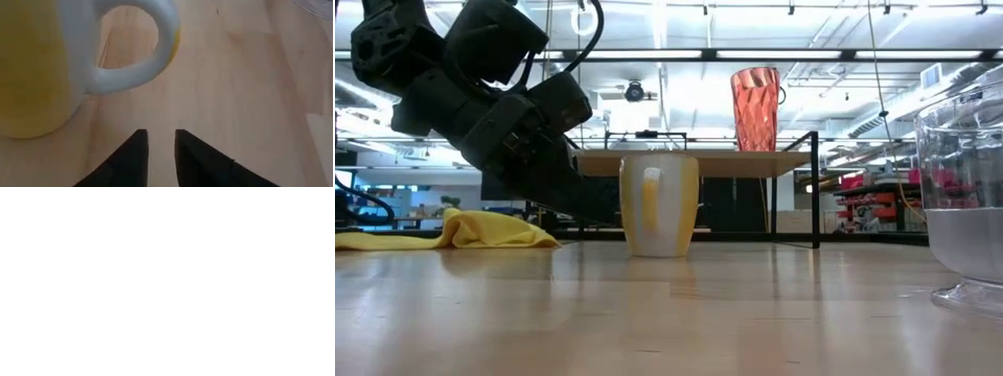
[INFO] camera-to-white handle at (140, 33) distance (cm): 20.6
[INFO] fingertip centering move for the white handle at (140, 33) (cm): left 1.2, then up 3.5
